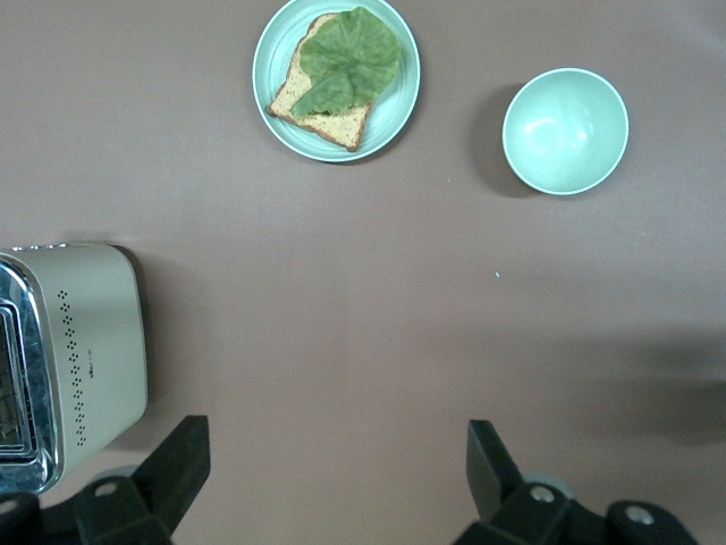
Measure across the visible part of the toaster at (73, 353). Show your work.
Actual size ≈ 24.4 cm
Edges: (73, 244), (73, 468)
Apparent size = 468 − 244 = 224 px
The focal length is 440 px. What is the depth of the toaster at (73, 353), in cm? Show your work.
Distance from the camera = focal length × actual size ÷ apparent size = 440 × 24.4 ÷ 224 = 47.9 cm
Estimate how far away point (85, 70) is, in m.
0.553
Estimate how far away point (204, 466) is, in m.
0.149
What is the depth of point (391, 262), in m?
0.562
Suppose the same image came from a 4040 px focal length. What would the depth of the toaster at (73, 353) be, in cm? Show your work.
Distance from the camera = focal length × actual size ÷ apparent size = 4040 × 24.4 ÷ 224 = 440.1 cm
